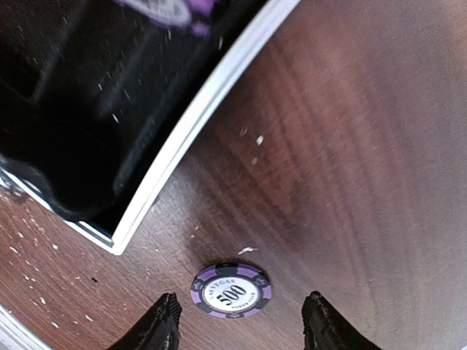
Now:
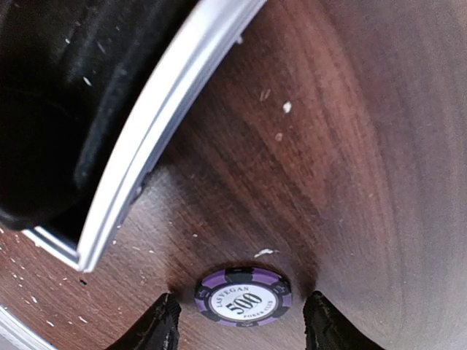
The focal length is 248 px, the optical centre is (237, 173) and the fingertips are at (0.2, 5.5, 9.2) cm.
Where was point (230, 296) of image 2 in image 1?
[220, 288]
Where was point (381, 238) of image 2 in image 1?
[342, 239]
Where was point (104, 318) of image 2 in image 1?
[110, 315]
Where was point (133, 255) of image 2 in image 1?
[142, 253]
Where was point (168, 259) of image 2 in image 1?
[170, 256]
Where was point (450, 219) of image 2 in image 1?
[405, 224]
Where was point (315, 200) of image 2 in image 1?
[284, 208]
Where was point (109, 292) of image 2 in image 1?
[117, 289]
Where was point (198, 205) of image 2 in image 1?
[195, 212]
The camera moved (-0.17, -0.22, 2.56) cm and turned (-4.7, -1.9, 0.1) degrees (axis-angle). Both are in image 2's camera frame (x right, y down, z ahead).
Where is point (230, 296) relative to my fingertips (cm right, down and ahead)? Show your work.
In image 1: (220, 288)
Lens distortion: significant, but it mostly cancels in the depth
With the camera's turn undone = (220, 288) rotated by (4.7, 1.9, -0.1) degrees = (229, 264)
Parallax in y = 264 - 296 = -32 px
Pixels from centre = 264 - 173 = 91 px
Depth = (focal length · move down - pixels from centre · move ahead) / parallax = (248 · (-0.22) - 91 · 2.56) / (-32) = (-54.56 - 232.96) / (-32) = -287.52 / (-32) = 9.0 cm
Right of the camera ≈ -0.3 cm
Down from the camera ≈ 4.9 cm
From the fingertips = (right, down, depth) - fingertips = (-0.3, 4.9, 9.0) - (0.2, 5.5, 9.2) = (-0.5, -0.6, -0.2) cm
Is that point where the fingertips would close? yes
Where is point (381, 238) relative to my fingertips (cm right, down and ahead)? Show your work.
In image 1: (342, 239)
Lens distortion: too large to triangulate
Depth ≈ 7.9 cm
Right of the camera ≈ 5.4 cm
Down from the camera ≈ 2.4 cm
From the fingertips = (right, down, depth) - fingertips = (5.4, 2.4, 7.9) - (0.2, 5.5, 9.2) = (5.2, -3.1, -1.3) cm
Is that point where the fingertips would close? no
